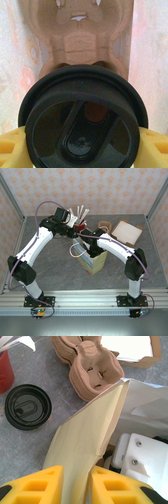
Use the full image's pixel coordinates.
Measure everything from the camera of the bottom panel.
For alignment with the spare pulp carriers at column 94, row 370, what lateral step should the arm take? 1.8 inches right
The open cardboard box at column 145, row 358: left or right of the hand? right
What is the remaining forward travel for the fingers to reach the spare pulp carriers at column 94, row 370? 11.4 inches
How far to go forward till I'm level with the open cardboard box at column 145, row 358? 14.7 inches
